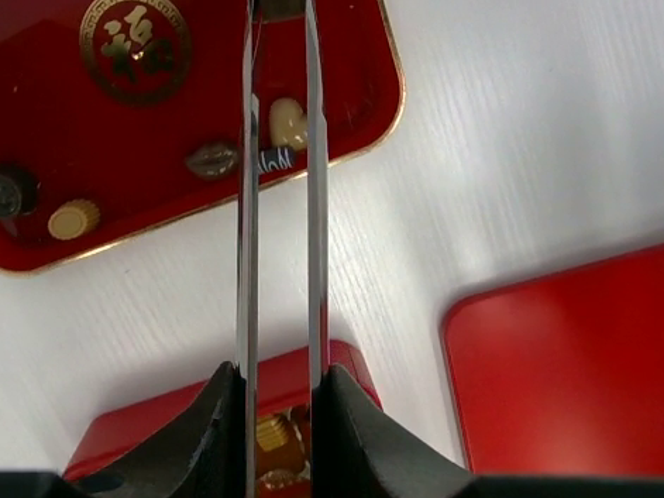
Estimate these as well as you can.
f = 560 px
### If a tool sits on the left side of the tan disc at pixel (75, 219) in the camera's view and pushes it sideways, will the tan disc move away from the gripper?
no

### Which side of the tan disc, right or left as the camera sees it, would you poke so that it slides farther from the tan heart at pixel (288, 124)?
right

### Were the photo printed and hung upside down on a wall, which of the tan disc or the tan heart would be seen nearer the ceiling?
the tan disc

